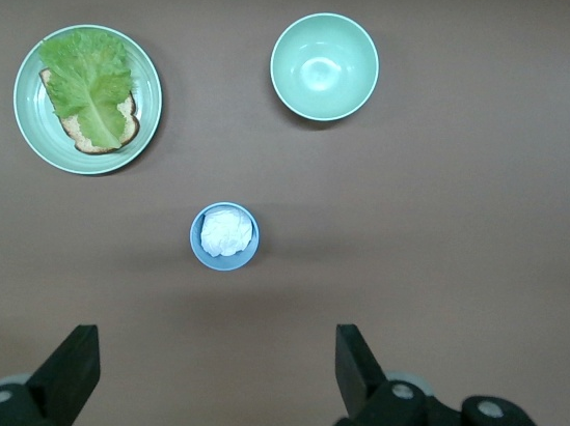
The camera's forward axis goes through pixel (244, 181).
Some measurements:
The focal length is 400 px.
Using the camera axes x right, y down, z forward, what are the x, y, z coordinates of the blue cup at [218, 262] in centimeters?
Answer: -3.3, 10.5, 52.0
With axes x right, y down, z forward, give the vector in centimeters that goes from the camera to the lettuce leaf.
Answer: -20.9, -16.0, 52.8
